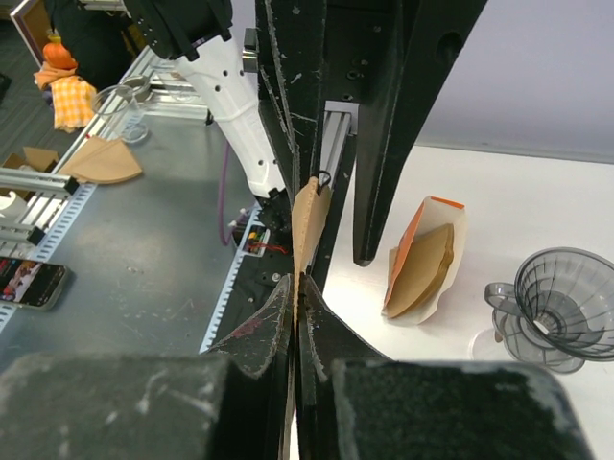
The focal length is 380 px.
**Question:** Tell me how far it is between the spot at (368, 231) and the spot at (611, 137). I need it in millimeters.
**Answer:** approximately 779mm

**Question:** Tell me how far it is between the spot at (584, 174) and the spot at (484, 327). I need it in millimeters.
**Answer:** approximately 347mm

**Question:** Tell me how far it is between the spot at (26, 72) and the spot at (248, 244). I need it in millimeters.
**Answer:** approximately 2641mm

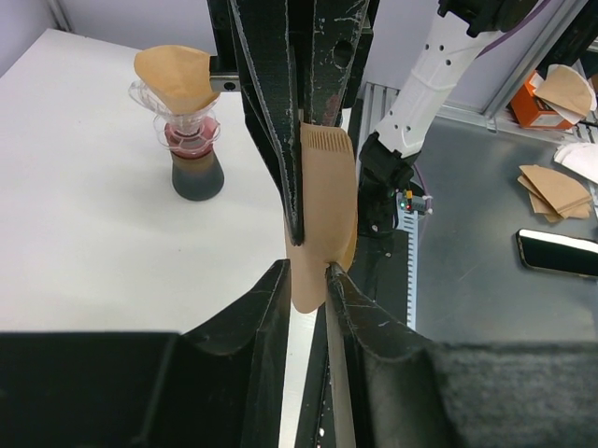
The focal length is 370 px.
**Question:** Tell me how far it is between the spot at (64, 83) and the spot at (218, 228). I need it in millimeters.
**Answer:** approximately 469mm

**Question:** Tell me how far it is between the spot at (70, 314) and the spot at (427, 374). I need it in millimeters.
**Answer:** approximately 608mm

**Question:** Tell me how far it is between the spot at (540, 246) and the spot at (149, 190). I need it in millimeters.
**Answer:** approximately 721mm

